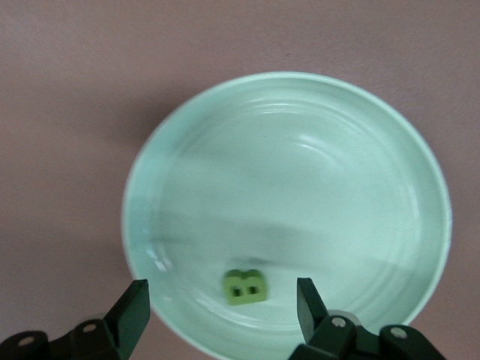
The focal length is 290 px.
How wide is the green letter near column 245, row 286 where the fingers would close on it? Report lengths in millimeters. 31 millimeters
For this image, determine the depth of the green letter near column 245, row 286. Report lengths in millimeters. 205 millimeters
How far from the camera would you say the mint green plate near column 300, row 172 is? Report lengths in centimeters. 18.9 centimeters
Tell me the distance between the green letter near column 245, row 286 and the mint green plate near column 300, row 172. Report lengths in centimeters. 8.9 centimeters
